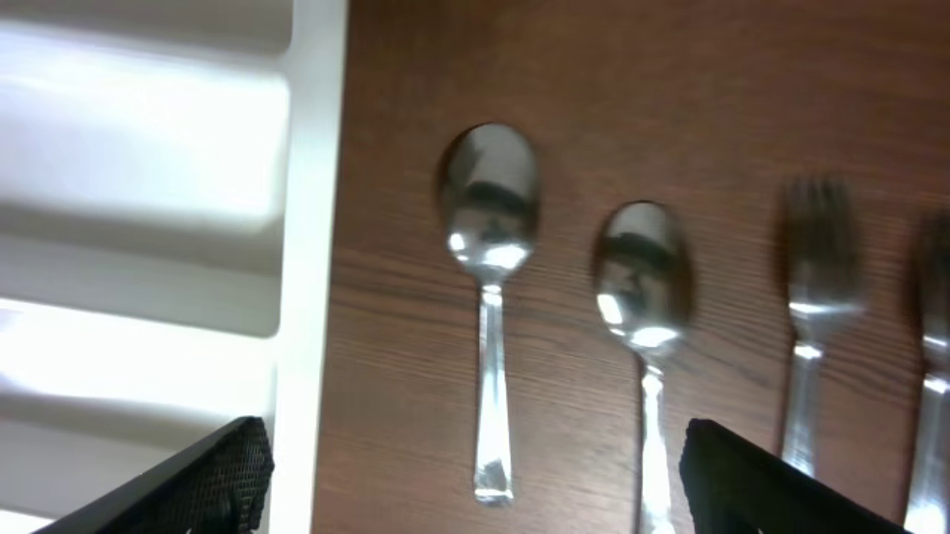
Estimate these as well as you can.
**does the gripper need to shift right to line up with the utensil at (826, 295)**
Yes.

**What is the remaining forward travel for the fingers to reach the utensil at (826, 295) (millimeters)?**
115 mm.

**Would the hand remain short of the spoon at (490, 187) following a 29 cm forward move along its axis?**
No.

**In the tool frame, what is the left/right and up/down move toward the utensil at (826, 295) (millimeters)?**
Right: 156 mm / down: 28 mm.

